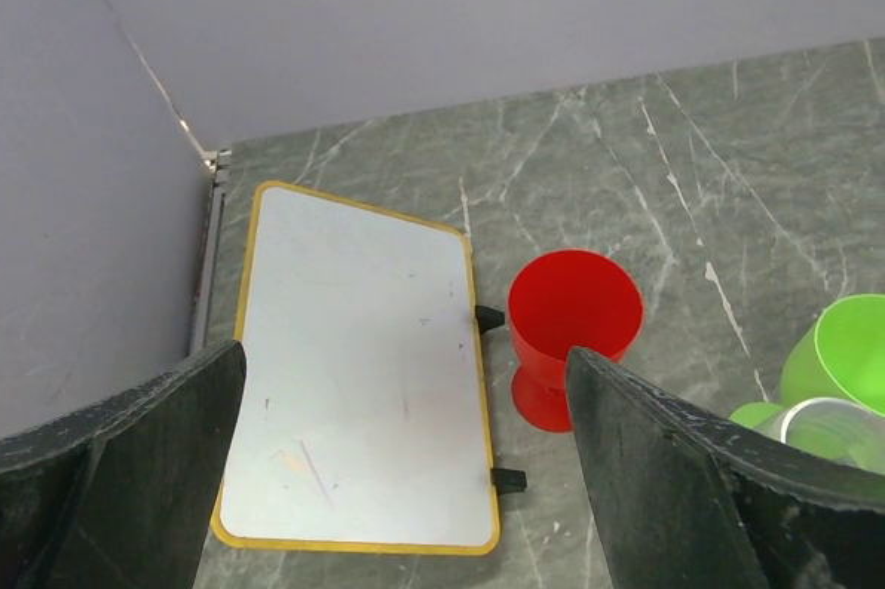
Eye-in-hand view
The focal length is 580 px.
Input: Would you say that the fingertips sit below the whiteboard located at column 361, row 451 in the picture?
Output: No
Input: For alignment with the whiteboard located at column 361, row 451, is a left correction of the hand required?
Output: Yes
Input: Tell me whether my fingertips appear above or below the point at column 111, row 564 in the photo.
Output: Above
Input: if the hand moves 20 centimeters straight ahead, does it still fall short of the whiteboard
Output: No
